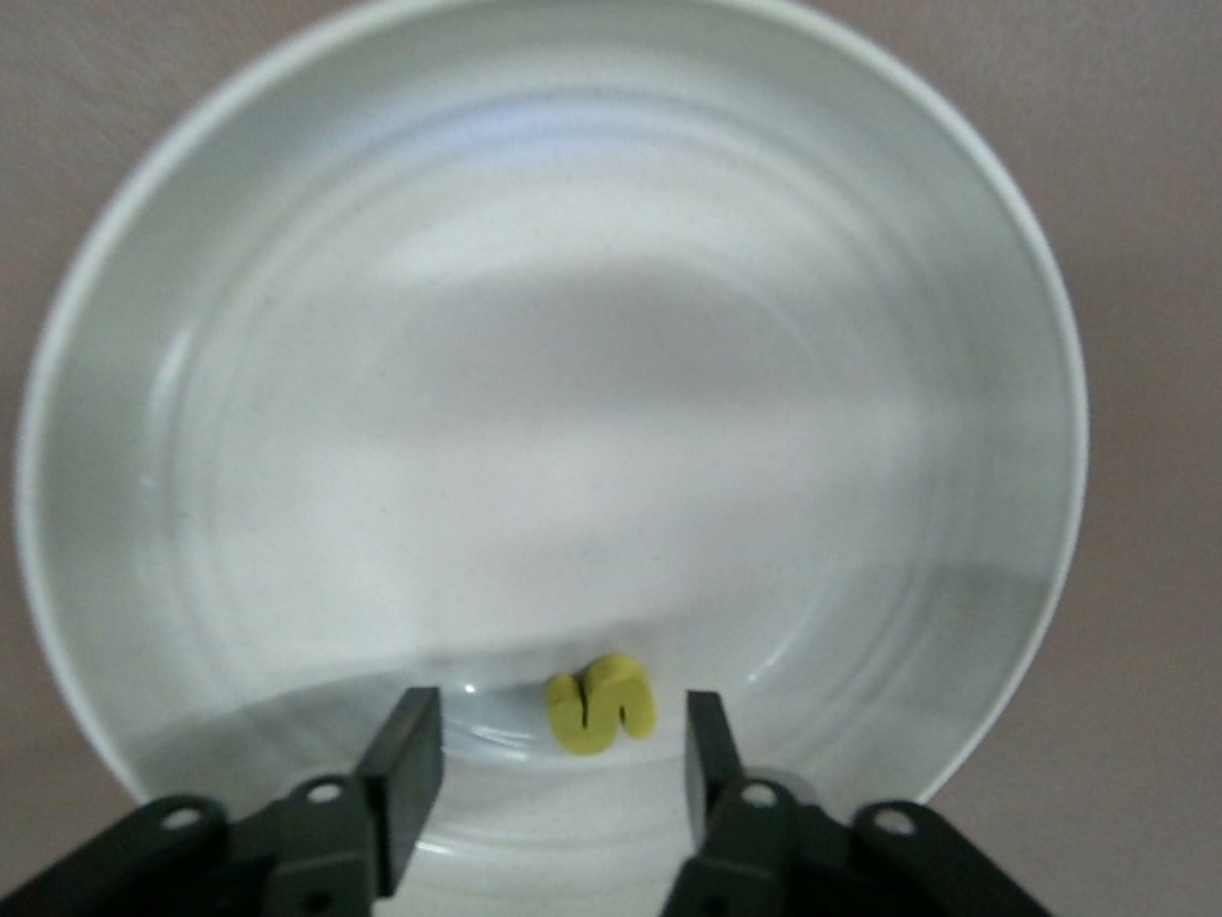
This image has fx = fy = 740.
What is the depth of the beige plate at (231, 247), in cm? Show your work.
True span ≈ 19.4 cm
Edges: (18, 458), (1087, 458)
Apparent span = 1087 − 18 = 1069 px
Depth = focal length × true span ÷ apparent span = 740 × 19.4 ÷ 1069 = 13.4 cm
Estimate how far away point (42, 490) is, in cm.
12.0
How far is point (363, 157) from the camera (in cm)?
12.6
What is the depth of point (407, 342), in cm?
14.1
